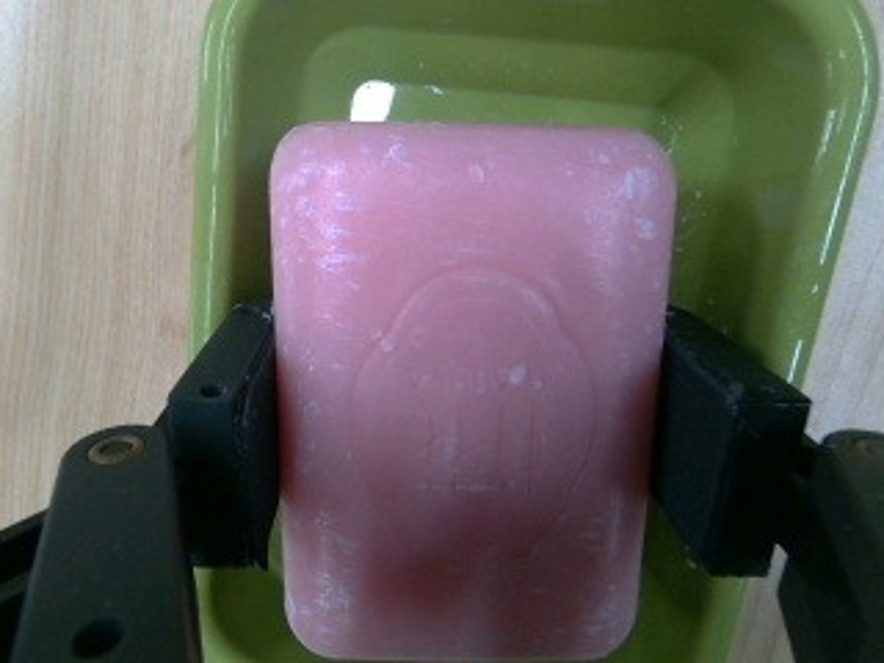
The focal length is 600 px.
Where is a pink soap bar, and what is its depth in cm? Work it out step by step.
Location: (473, 238)
Edges: (280, 392), (656, 392)
Size in the image = 656 - 280 = 376 px
Physical size ≈ 4.7 cm
Distance from the camera = focal length · physical size / size in the image = 600 · 4.7 / 376 = 7.5 cm
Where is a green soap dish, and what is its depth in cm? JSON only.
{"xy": [741, 75], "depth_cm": 8.8}
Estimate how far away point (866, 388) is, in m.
0.12
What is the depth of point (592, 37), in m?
0.10
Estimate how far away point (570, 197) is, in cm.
6.8
